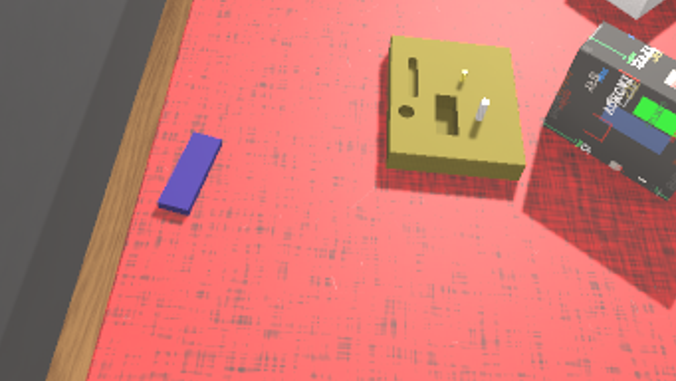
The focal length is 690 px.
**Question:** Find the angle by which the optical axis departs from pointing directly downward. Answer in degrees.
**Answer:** 34°

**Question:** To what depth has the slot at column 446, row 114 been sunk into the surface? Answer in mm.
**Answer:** 15 mm

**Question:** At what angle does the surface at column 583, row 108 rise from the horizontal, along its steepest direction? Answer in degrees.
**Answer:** 90°

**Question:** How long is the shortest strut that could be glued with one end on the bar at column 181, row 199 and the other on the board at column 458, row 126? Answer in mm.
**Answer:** 119 mm

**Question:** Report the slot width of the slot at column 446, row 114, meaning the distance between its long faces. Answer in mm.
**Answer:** 17 mm

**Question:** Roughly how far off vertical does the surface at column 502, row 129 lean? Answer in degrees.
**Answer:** 90°

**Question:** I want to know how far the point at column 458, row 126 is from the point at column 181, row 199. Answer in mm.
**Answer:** 204 mm

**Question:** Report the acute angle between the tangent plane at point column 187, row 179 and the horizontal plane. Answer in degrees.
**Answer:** 1°

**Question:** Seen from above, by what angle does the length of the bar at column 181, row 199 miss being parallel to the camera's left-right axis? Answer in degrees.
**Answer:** 76°

